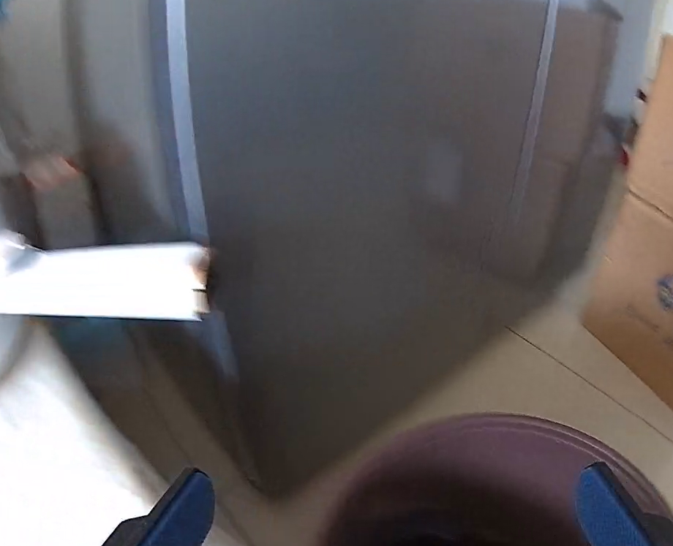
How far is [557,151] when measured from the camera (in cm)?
58.0

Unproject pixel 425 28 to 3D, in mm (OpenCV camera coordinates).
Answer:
(64, -203, 325)

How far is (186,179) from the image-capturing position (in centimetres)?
27.1

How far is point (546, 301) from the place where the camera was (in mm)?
850

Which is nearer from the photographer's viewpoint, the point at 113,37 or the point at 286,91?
the point at 286,91

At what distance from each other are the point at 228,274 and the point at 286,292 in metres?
0.061

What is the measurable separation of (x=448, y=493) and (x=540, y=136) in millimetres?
447

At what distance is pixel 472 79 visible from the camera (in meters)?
0.391

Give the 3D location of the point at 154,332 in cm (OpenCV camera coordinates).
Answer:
(-27.7, 8.1, 64.1)

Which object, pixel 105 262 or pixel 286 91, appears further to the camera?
pixel 286 91

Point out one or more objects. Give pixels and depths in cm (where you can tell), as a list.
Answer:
- white cloth-covered counter [9, 522]
- big grey refrigerator [346, 155]: 33.9 cm

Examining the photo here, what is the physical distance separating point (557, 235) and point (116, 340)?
747 mm

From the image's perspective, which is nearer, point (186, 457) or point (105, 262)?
point (105, 262)

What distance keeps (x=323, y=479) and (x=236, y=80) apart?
1.616 feet

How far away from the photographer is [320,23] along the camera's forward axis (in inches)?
10.55

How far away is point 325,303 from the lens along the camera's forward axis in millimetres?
401

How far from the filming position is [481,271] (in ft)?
1.910

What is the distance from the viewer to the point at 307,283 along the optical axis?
14.75 inches
